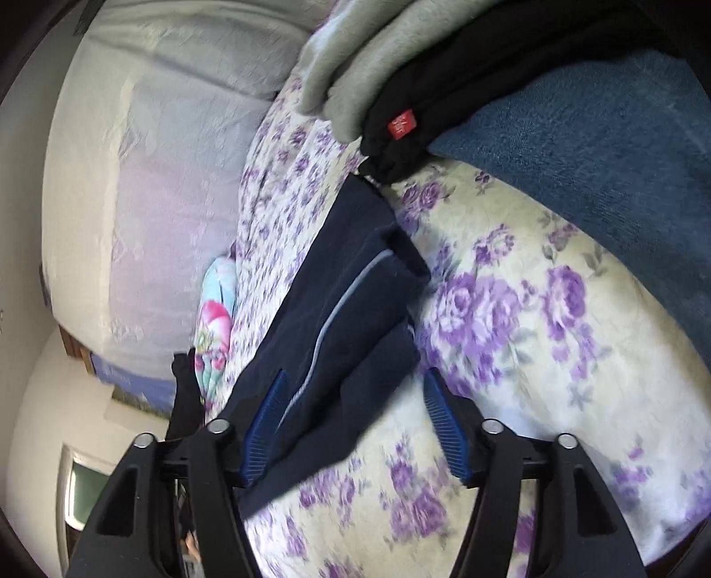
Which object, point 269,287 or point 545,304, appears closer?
point 545,304

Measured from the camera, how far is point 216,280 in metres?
0.85

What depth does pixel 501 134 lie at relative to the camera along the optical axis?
7.4 cm

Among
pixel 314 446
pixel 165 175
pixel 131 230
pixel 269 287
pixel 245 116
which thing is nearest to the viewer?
pixel 314 446

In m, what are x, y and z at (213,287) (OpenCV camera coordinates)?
(-0.484, -0.053, 0.834)

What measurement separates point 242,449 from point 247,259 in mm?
814

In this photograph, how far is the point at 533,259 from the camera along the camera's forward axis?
83mm

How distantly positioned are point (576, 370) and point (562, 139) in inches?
2.74

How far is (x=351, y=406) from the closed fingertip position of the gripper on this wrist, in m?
0.03

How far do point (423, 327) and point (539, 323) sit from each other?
0.194ft

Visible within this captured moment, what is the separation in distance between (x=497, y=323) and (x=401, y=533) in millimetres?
112

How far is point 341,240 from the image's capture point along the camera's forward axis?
0.691 feet

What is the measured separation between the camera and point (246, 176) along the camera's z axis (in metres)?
0.72

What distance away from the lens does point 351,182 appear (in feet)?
0.69

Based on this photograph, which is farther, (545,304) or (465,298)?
(465,298)

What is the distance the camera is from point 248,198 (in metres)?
0.74

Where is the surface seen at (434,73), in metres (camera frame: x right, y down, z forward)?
(0.030, -0.090, 0.076)

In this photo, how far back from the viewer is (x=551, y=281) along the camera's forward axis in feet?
0.25

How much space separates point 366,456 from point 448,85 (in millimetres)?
188

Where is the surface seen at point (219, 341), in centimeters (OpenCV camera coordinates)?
(-39.0, 10.8, 70.4)

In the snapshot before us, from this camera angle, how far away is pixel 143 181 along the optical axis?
2.165ft

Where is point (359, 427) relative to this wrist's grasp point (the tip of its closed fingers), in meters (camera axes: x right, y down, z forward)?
(0.000, 0.036, 0.020)

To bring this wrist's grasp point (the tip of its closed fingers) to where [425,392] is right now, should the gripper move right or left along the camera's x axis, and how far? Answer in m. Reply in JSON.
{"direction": "right", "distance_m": 0.028}

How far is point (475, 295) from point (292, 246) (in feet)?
1.27

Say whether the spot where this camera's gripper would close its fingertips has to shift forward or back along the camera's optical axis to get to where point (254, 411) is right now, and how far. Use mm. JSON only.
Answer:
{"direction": "back", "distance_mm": 44}

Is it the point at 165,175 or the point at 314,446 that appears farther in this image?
the point at 165,175

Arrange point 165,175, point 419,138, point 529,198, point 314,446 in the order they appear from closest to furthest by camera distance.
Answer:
point 529,198
point 419,138
point 314,446
point 165,175
